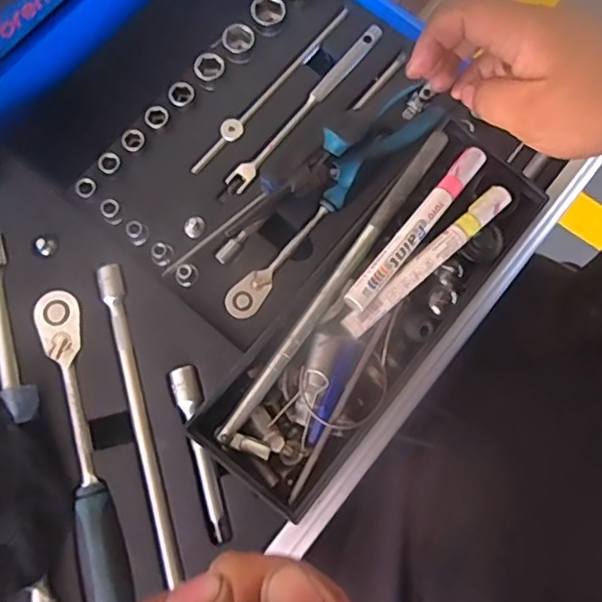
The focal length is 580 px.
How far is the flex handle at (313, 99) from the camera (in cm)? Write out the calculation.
Endpoints: (379, 28), (229, 188)
True size ≈ 17.9 cm
Apparent size = √((379 - 229)² + (188 - 28)²) = 219 px
Depth = focal length × true size / apparent size = 580 × 17.9 / 219 = 47.4 cm
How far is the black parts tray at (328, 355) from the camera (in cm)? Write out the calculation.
Endpoints: (498, 157), (237, 477)
True size ≈ 28.2 cm
Apparent size = √((498 - 237)² + (477 - 157)²) = 413 px
Depth = focal length × true size / apparent size = 580 × 28.2 / 413 = 39.6 cm
